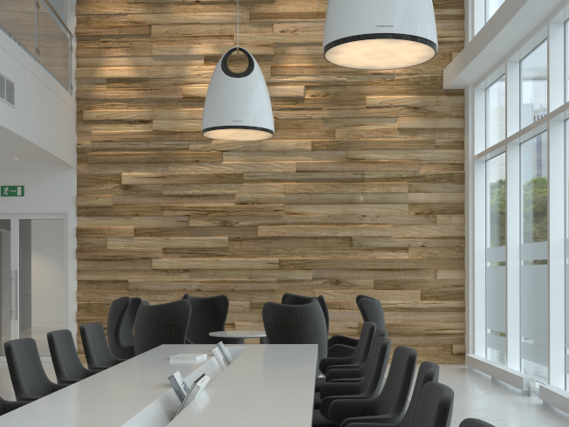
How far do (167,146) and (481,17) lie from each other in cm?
523

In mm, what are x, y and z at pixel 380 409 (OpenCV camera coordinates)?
(587, 1207, 4666)

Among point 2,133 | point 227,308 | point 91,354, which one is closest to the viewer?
point 91,354

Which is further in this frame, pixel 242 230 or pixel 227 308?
pixel 242 230

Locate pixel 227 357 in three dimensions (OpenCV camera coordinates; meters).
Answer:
(-0.50, 1.26, 6.71)

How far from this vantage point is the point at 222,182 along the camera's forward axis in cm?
1233

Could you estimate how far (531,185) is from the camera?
31.8ft

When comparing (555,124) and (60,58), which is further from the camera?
(60,58)

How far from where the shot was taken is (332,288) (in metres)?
12.1

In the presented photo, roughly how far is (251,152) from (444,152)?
302cm

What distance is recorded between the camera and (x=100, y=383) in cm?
480

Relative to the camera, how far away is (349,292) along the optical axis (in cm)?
1203

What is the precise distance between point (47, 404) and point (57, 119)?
7990 mm

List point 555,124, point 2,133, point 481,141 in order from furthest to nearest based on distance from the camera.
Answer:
point 481,141 → point 2,133 → point 555,124

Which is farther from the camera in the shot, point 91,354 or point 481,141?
point 481,141

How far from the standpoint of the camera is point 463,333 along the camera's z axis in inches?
465

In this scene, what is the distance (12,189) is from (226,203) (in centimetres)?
345

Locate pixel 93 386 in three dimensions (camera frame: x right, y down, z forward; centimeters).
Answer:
(-116, 105, 468)

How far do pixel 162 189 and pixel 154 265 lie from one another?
1.20 meters

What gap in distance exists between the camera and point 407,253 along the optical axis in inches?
473

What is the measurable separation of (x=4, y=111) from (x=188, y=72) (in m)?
3.93

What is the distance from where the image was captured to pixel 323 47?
594 centimetres

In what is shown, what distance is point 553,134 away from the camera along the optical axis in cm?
859
